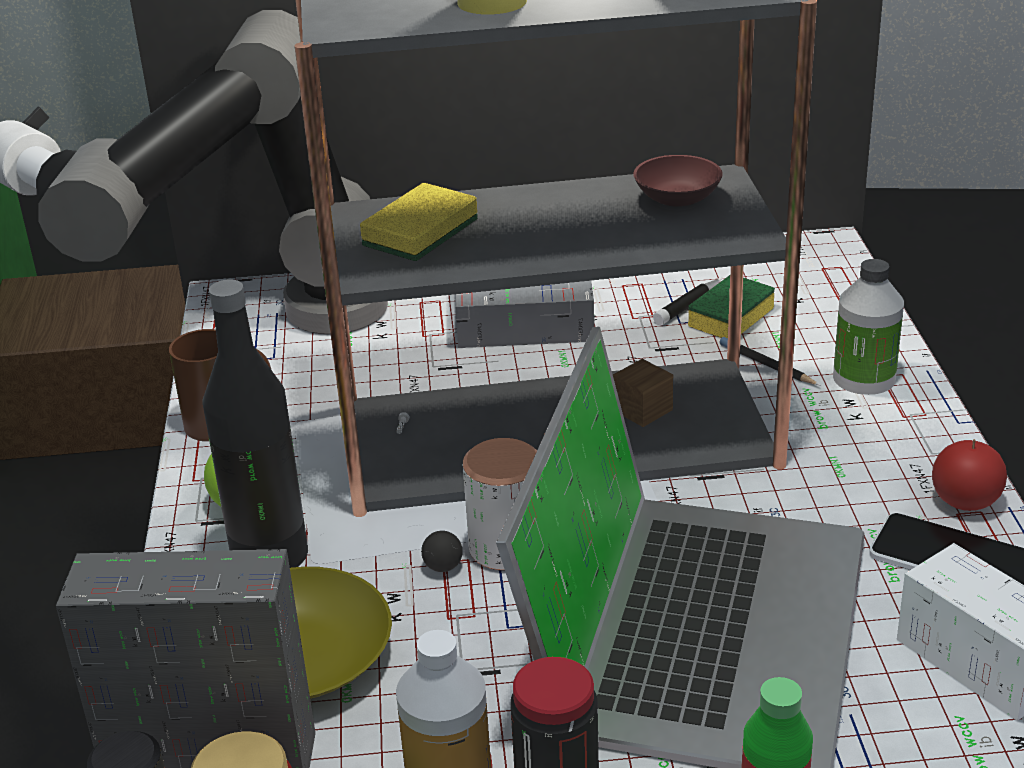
Distance, the jar located at (554, 715) to the bowl located at (677, 179) in metres? Use a full sentence. The distance separating the jar located at (554, 715) and the bowl located at (677, 179) is roughly 0.64 m.
How far is the bowl located at (677, 179) from me, looking through this camera in metres? Use a full sentence. From where the picture was taken, the bowl located at (677, 179) is about 1.59 m away.
Determine the distance from the point at (1013, 472) to the bottle located at (868, 332). Give it in metres. Use a full sentence. The direct distance between the point at (1013, 472) and the bottle located at (868, 332) works out to 1.41 m.
Tell me how far it is between the point at (653, 242) and the box located at (188, 648). Give it in metres. Use a full sentence. Between the point at (653, 242) and the box located at (188, 648), the distance is 0.60 m.
What's the distance from my viewpoint to the box located at (188, 648) in metres? Use a full sentence. The range from the camera to the box located at (188, 648) is 1.18 m.
What distance is the bottle located at (868, 332) from the camera at in metres? Use a full sentence. In this image, the depth of the bottle located at (868, 332) is roughly 1.67 m.
Along the viewing direction, how far away is the point at (849, 331) in metres? Use a full sentence. The depth of the point at (849, 331) is 1.68 m.
